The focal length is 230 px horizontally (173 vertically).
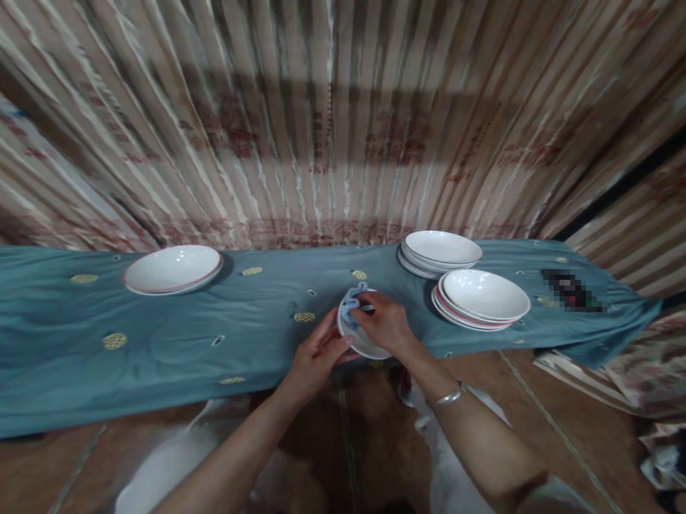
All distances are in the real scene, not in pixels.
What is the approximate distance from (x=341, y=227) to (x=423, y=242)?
67.9 centimetres

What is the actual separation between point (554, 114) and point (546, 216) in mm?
520

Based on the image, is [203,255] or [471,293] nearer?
[471,293]

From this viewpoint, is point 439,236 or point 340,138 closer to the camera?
point 439,236

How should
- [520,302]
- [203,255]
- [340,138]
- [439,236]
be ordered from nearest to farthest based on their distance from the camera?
[520,302]
[203,255]
[439,236]
[340,138]

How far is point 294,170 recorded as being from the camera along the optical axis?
912 millimetres

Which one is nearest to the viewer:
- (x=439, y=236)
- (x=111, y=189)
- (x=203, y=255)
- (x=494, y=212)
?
(x=203, y=255)

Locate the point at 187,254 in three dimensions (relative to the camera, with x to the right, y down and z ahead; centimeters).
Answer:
(-31.0, -0.5, 49.6)

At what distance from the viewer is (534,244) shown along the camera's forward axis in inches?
26.56

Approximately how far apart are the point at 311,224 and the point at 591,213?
3.370ft

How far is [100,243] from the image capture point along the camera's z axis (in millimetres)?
1094

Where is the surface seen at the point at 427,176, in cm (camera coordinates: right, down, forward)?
(34.7, -43.3, 91.5)

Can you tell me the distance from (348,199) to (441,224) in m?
0.472

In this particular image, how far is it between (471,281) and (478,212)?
0.868 meters

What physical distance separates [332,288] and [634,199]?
118.1 cm

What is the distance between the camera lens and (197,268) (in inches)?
18.79

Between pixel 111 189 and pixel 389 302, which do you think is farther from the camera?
pixel 111 189

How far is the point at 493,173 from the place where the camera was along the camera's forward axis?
3.098 ft

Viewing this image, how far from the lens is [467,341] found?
41.4cm

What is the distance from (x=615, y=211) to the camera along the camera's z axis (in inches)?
31.52

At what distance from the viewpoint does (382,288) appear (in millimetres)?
508

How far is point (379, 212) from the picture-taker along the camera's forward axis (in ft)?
3.438

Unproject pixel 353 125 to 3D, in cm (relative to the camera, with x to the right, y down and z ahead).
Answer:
(4.1, -59.2, 79.9)
